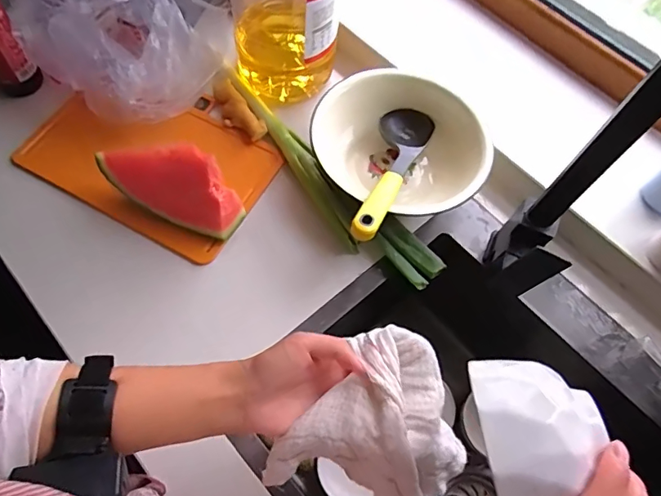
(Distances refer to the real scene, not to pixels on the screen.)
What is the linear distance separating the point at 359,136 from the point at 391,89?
76 millimetres

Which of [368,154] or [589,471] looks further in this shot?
[368,154]

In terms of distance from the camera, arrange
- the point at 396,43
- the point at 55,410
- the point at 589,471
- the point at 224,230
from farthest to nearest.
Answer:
1. the point at 396,43
2. the point at 224,230
3. the point at 55,410
4. the point at 589,471

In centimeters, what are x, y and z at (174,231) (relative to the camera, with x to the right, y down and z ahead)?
(-20.1, -2.1, 60.2)

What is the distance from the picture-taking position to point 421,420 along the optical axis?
0.389 meters

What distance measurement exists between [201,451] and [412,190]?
0.437 metres

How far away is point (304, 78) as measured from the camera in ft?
2.399

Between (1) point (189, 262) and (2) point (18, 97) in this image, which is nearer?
(1) point (189, 262)

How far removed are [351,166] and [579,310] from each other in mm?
358

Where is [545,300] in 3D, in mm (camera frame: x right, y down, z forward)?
(283, 70, 638)

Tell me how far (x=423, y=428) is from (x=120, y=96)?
521 mm

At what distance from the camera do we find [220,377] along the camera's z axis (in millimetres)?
366

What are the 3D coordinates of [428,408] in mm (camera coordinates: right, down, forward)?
(81, 134, 395)

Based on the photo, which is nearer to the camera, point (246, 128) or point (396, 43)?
point (246, 128)

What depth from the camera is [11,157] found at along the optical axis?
64.0 centimetres

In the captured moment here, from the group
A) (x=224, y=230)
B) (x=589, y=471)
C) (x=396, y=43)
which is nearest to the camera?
(x=589, y=471)

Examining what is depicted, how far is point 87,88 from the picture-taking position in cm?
62.9

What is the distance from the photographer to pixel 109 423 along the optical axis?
323 millimetres

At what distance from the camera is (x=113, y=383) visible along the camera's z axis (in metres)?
0.337

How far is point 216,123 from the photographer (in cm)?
69.2

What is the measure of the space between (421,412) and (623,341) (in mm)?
371

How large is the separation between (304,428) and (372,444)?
5.4 cm

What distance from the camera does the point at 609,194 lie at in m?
0.619
